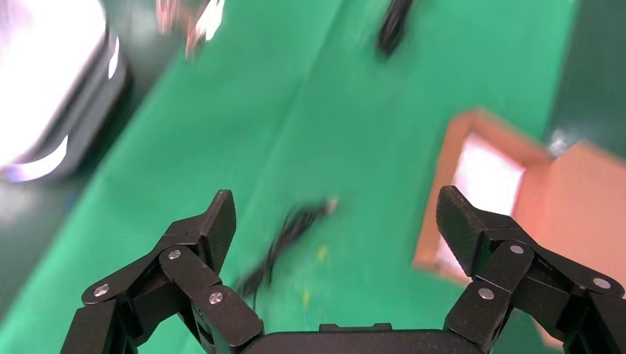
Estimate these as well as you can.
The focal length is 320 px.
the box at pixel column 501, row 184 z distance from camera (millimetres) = 524
